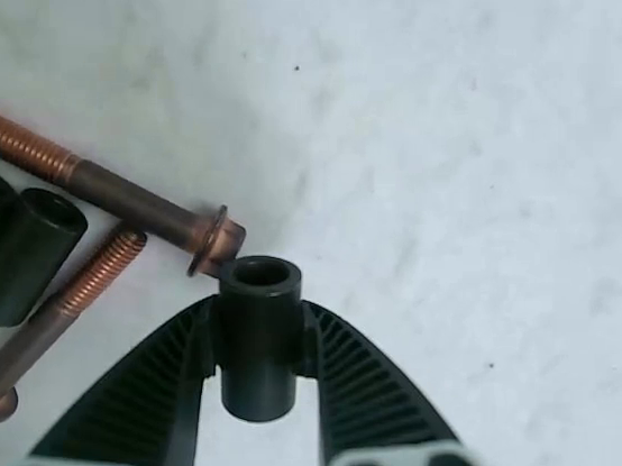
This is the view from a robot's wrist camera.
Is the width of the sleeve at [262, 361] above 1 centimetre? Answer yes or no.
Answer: yes
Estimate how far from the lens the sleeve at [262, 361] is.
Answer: 11.8 centimetres
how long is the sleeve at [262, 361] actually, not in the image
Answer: 4.1 centimetres
